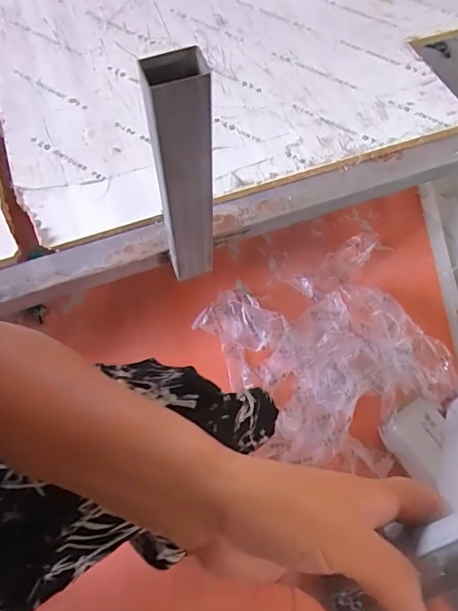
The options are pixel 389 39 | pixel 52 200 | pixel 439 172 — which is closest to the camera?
pixel 52 200

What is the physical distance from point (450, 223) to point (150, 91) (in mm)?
814

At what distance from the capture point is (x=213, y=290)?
95.0 centimetres

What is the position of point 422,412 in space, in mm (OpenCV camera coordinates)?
(322, 176, 783)

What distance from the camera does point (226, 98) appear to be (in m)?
0.891

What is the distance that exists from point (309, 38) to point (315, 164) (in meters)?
0.341

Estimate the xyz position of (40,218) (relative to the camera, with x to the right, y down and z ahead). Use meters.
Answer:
(-0.305, -0.142, 0.758)

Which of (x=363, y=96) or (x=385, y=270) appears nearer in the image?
(x=363, y=96)

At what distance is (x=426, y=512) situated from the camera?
25.4 cm

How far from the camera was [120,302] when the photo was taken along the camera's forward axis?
37.98 inches

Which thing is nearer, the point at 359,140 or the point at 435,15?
the point at 359,140

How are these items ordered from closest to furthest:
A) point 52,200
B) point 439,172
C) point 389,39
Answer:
point 52,200
point 439,172
point 389,39

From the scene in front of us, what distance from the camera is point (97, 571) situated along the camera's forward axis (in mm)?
740

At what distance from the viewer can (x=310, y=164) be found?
2.665ft

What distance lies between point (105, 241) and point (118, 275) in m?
0.062

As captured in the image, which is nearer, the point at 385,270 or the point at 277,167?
the point at 277,167

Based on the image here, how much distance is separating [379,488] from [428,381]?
58.0 centimetres

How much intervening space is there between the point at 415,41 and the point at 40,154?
2.543 feet

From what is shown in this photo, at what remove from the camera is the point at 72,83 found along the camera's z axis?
85.8 centimetres

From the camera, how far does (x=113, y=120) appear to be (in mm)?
857

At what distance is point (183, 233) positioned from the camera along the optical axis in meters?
0.649

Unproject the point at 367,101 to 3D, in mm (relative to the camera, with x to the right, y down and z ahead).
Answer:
(265, -390, 880)

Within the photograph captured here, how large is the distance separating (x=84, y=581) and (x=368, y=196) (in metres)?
0.778
